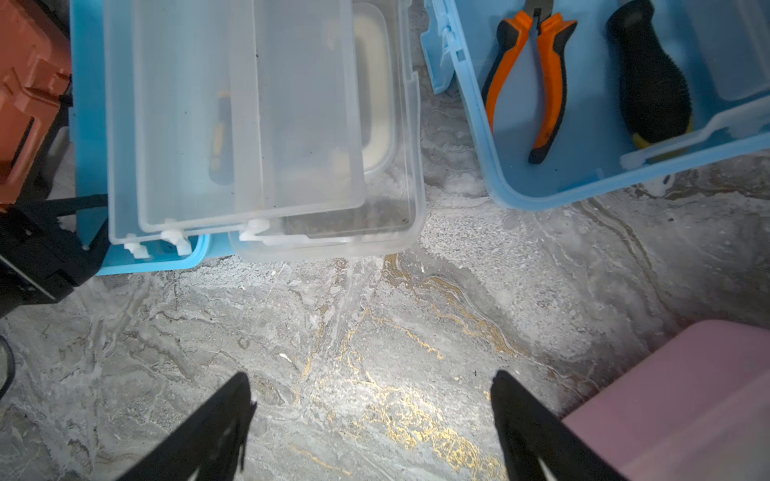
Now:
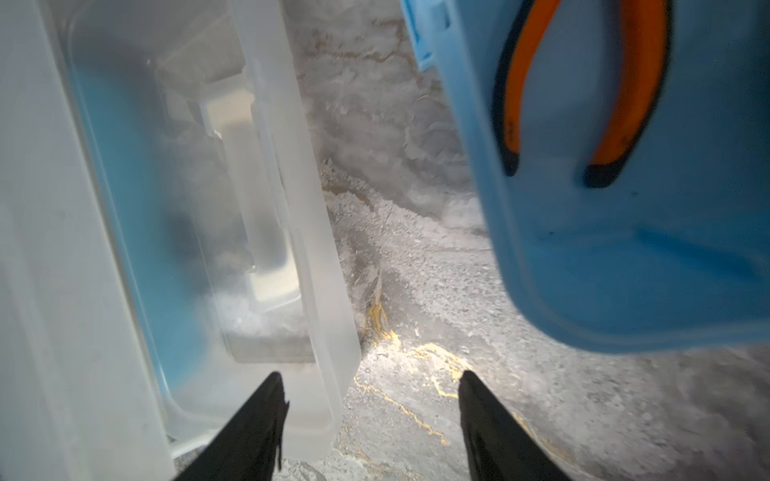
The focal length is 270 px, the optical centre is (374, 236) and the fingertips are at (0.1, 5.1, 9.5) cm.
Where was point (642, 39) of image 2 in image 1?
[552, 86]
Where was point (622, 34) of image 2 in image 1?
[544, 84]
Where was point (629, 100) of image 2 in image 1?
[549, 115]
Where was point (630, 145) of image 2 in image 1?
[550, 138]
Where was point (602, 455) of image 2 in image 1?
[548, 346]
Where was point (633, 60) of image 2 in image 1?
[549, 96]
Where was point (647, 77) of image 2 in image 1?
[557, 104]
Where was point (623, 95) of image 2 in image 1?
[546, 113]
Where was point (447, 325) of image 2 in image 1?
[445, 262]
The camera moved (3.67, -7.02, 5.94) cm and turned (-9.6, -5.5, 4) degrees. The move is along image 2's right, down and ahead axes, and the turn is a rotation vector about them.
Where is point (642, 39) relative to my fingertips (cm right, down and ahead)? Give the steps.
In image 1: (552, 86)
Lens distortion: small, but non-square pixels can throw off triangulation
Depth by eye ≈ 9.9 cm
Right of the camera ≈ 9.9 cm
Down from the camera ≈ -6.8 cm
From the fingertips = (right, down, depth) - fingertips = (9.9, -6.8, 9.9) - (0.1, 5.1, 9.5) = (9.8, -11.9, 0.4) cm
Would the fingertips close on that exact spot? no
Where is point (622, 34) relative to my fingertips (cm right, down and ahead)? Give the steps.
In image 1: (544, 84)
Lens distortion: small, but non-square pixels can throw off triangulation
Depth by eye ≈ 10.7 cm
Right of the camera ≈ 9.9 cm
Down from the camera ≈ -7.5 cm
From the fingertips = (right, down, depth) - fingertips = (9.9, -7.5, 10.7) - (0.1, 5.1, 9.5) = (9.8, -12.6, 1.2) cm
Would the fingertips close on that exact spot? no
